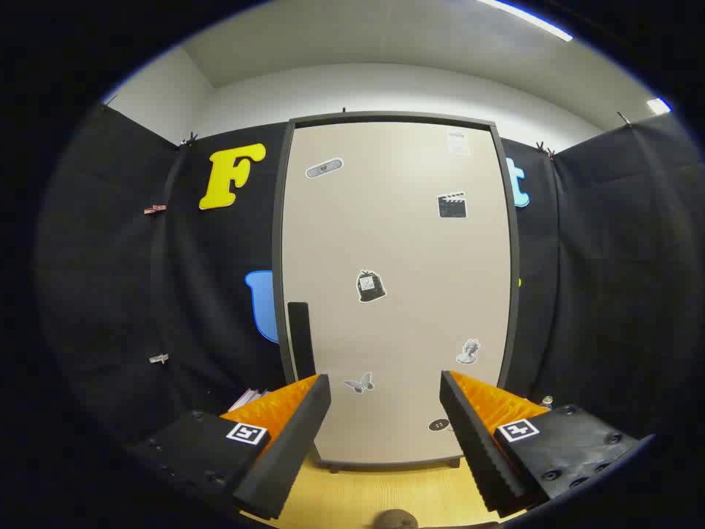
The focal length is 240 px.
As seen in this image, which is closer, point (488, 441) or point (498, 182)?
point (488, 441)

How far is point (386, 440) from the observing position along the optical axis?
1.063 feet

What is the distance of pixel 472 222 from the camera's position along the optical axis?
31.0 centimetres

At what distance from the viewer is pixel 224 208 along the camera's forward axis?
31.41 inches

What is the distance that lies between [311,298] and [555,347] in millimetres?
1080

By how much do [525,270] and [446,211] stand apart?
777 millimetres

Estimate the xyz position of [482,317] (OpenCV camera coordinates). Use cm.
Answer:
(18.9, 8.8, 30.7)

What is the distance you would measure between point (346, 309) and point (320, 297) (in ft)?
0.14

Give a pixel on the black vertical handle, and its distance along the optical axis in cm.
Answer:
(300,339), 33.9 cm

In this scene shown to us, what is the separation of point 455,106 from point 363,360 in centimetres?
124.5

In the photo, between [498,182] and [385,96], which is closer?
[498,182]

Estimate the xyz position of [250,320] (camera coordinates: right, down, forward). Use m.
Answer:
(-0.374, 0.224, 0.790)

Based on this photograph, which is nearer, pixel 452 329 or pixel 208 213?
pixel 452 329

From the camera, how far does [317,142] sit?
34.7cm

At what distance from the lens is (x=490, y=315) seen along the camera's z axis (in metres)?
0.30

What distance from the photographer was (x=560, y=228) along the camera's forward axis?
75.2cm

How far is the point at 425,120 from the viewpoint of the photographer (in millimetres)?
319

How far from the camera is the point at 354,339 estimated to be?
0.33m
